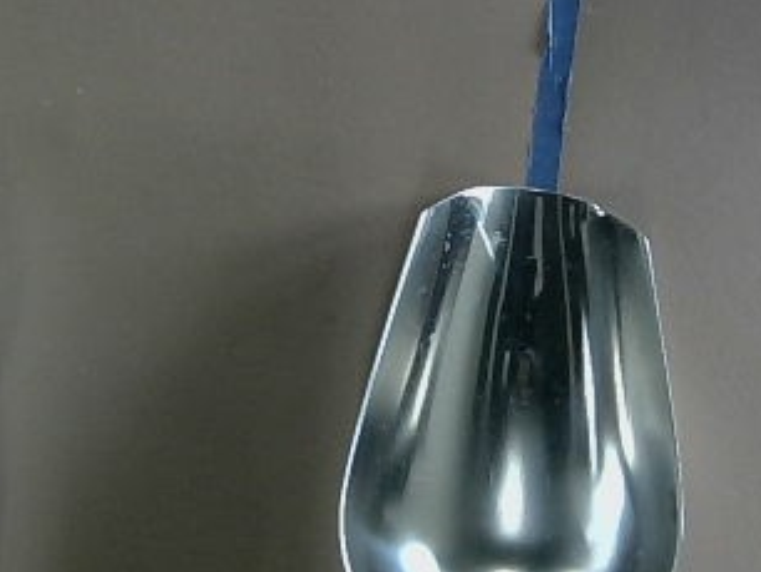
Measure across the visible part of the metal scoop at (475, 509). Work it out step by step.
Real size: about 9.9 cm
Edges: (341, 509), (680, 509)
Size in the image = 680 - 341 = 339 px
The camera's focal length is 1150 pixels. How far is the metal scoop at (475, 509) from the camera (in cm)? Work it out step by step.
Distance from the camera = focal length * real size / size in the image = 1150 * 9.9 / 339 = 33.6 cm
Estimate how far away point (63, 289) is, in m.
0.375
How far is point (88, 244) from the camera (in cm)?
37.5
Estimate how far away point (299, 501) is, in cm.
37.1
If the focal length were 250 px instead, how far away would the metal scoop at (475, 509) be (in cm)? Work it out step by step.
Distance from the camera = focal length * real size / size in the image = 250 * 9.9 / 339 = 7.3 cm
